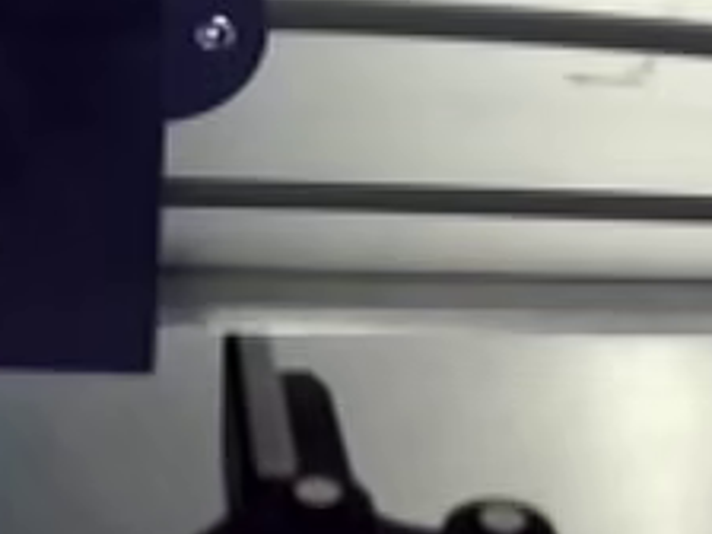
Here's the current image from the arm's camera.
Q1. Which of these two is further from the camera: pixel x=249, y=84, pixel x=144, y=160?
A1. Pixel x=249, y=84.

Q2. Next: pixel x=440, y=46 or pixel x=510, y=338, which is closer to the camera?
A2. Pixel x=440, y=46 is closest.

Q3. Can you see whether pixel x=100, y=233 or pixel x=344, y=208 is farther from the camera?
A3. It would be pixel x=344, y=208.

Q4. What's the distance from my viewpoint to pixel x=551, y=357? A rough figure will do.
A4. Depth: 324 millimeters.

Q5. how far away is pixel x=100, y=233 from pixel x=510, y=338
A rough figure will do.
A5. Straight line: 145 millimeters.

